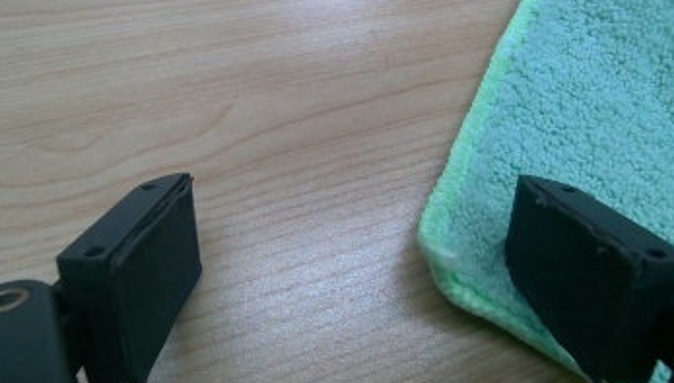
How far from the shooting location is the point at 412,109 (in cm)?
12.8

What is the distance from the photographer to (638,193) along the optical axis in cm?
10.6

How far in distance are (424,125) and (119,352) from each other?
0.10m

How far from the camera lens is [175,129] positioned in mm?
121

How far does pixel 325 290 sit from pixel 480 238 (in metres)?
0.04

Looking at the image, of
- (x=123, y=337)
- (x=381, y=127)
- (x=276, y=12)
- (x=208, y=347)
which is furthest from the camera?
(x=276, y=12)

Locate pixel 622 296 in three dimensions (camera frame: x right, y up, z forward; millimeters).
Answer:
(45, -16, 66)

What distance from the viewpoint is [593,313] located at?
0.07m

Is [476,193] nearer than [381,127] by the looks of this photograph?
Yes

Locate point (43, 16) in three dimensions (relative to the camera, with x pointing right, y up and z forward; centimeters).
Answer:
(-9.9, 5.9, 14.1)

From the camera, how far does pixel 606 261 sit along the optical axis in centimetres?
6.9

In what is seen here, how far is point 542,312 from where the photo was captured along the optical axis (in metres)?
0.08

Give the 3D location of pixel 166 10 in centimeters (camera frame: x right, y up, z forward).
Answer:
(-5.8, 6.1, 14.4)

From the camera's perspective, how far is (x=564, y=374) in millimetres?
95

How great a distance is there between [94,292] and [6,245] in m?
0.06

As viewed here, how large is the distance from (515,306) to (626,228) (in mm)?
28

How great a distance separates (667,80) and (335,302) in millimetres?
117

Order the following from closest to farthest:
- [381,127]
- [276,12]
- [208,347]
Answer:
1. [208,347]
2. [381,127]
3. [276,12]

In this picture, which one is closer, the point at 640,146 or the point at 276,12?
the point at 640,146

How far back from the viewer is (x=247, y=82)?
0.13m

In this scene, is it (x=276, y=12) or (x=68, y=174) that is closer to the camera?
(x=68, y=174)

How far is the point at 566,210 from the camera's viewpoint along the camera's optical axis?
3.09 inches

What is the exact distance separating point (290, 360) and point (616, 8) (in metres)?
0.15
